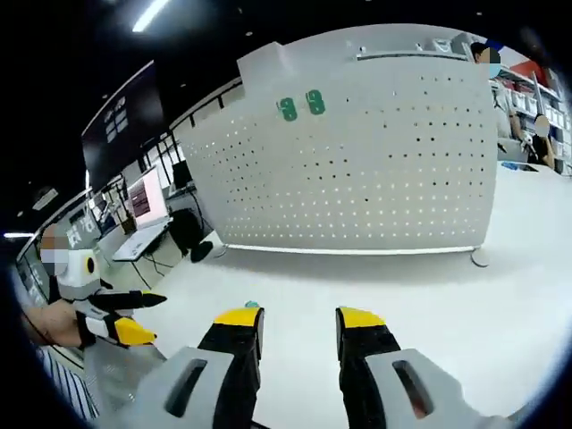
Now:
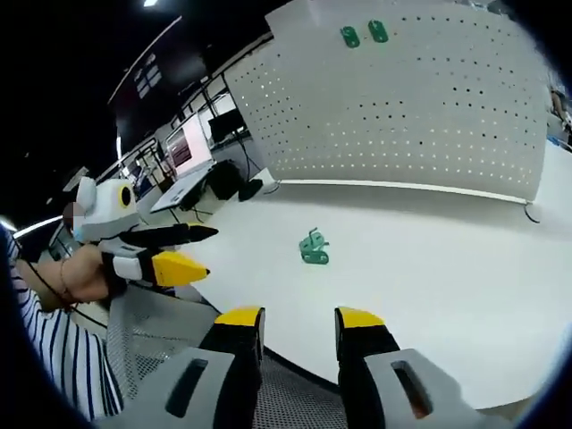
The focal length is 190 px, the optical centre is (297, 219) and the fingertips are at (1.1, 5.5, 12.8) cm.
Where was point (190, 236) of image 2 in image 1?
[144, 302]
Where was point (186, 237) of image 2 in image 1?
[140, 302]
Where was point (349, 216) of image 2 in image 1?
[289, 285]
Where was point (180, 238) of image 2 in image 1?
[135, 303]
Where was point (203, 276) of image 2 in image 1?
[152, 339]
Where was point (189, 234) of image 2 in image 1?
[143, 300]
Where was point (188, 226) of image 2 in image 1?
[141, 293]
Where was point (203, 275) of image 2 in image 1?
[152, 339]
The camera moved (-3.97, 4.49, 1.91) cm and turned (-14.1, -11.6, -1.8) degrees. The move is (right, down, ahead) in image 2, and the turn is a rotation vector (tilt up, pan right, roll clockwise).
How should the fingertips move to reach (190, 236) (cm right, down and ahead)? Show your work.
Same point in image 1: (144, 302)
Lens distortion: too large to triangulate
Estimated depth: about 24.5 cm
Right of the camera: about -15.6 cm
Down from the camera: about 2.5 cm
From the fingertips = (right, down, depth) - fingertips = (-15.6, 2.5, 24.5) - (1.1, 5.5, 12.8) = (-16.7, -3.0, 11.7) cm
Is that point where the fingertips would close? no
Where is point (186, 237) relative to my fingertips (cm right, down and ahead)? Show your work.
Same point in image 1: (140, 302)
Lens distortion: too large to triangulate
Estimated depth: about 23.6 cm
Right of the camera: about -15.9 cm
Down from the camera: about 2.5 cm
From the fingertips = (right, down, depth) - fingertips = (-15.9, 2.5, 23.6) - (1.1, 5.5, 12.8) = (-17.0, -3.0, 10.8) cm
Is that point where the fingertips would close? no
